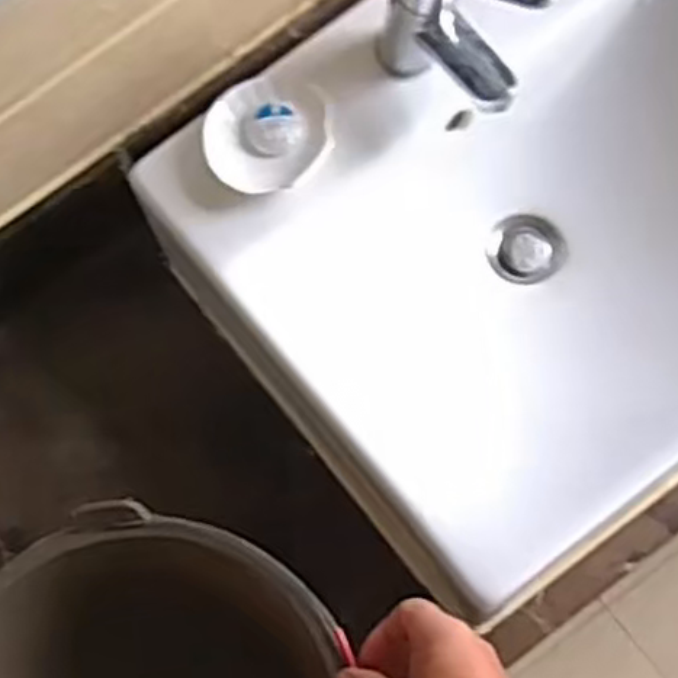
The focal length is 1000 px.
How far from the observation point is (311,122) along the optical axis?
2.533 feet

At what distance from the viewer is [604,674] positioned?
131.0 cm

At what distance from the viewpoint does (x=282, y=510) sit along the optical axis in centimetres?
82.3

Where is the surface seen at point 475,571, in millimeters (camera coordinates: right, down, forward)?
(90, 154, 649)

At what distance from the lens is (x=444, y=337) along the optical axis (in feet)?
2.69

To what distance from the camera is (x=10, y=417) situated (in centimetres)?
85.6

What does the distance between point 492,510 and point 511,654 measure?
0.462ft

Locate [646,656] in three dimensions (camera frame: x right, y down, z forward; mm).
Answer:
(425, 440, 1343)

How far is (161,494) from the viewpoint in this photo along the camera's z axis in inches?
32.98

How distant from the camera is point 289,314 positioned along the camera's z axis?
748 millimetres

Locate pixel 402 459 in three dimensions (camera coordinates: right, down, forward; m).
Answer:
(0.045, 0.086, 0.696)

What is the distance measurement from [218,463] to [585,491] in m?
0.31

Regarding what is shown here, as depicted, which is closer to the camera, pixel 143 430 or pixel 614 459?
pixel 614 459

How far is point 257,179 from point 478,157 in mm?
185

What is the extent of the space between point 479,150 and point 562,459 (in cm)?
25.8

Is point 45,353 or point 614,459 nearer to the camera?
point 614,459

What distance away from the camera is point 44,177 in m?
0.81

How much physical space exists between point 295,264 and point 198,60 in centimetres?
18.6

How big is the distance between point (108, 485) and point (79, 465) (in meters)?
0.03

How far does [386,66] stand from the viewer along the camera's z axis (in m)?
0.80
